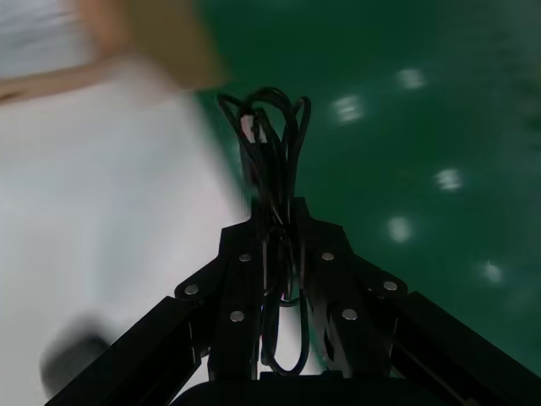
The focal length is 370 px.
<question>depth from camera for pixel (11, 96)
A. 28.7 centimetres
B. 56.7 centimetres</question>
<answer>A</answer>
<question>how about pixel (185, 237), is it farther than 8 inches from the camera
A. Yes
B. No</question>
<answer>A</answer>
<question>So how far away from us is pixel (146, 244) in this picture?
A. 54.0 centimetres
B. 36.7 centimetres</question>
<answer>B</answer>
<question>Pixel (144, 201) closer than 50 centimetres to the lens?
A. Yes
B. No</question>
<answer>A</answer>
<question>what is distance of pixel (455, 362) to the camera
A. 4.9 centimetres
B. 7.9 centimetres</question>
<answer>B</answer>
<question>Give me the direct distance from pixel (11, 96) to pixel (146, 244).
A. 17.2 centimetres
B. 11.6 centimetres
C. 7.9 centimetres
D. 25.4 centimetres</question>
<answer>A</answer>
